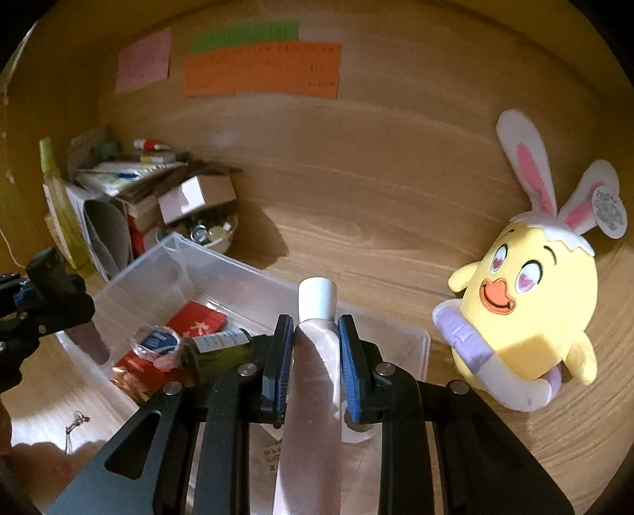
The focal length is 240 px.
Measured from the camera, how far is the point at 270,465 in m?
0.129

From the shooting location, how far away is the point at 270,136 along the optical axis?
0.816ft

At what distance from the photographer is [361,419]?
6.4cm

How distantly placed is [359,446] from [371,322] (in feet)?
0.349

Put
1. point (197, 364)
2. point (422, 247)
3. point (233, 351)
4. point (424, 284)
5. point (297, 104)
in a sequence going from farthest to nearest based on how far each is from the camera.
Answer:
point (424, 284) → point (422, 247) → point (297, 104) → point (233, 351) → point (197, 364)

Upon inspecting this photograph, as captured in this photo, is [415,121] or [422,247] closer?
[415,121]

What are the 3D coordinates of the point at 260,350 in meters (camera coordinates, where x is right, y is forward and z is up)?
(-0.021, 0.092, -0.035)

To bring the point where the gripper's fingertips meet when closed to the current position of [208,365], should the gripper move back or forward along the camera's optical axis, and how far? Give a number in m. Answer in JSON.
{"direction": "forward", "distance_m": 0.025}

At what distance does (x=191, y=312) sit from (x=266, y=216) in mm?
155

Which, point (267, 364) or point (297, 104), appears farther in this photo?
point (297, 104)

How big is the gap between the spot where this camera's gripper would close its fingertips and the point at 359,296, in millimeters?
186

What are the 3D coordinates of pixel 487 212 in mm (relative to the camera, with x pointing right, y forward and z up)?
(198, 221, 57)

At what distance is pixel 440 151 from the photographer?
205 mm

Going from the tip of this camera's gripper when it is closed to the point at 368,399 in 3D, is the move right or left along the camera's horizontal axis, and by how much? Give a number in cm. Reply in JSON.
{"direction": "right", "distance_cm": 1.7}

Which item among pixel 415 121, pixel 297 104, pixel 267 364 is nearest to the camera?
pixel 267 364

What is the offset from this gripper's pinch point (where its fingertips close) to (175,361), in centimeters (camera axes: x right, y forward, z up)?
(-11.2, 3.5, -4.3)

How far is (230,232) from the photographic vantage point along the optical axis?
0.277 meters

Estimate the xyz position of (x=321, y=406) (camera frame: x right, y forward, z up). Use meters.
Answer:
(0.004, 0.089, -0.059)

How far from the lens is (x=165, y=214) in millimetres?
254

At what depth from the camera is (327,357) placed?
0.331 feet

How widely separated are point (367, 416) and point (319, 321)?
5.6 centimetres

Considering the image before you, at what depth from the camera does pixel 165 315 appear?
0.222 m

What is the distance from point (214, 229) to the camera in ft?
0.877

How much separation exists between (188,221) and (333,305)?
222 millimetres

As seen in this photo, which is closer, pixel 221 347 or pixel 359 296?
pixel 221 347

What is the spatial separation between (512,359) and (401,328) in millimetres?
101

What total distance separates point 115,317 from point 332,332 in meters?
0.198
